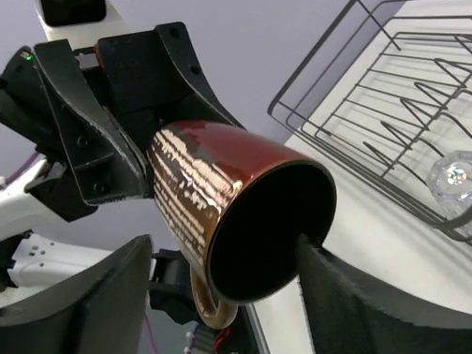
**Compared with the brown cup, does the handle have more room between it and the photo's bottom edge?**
no

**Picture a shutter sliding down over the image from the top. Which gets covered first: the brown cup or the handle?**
the brown cup

